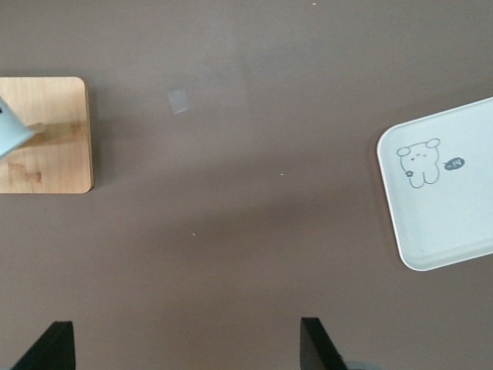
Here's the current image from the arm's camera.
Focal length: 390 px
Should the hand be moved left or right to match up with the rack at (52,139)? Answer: Left.
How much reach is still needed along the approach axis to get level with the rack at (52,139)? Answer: Around 36.8 centimeters.
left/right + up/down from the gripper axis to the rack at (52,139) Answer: Left 21.1 centimeters and up 9.0 centimeters.
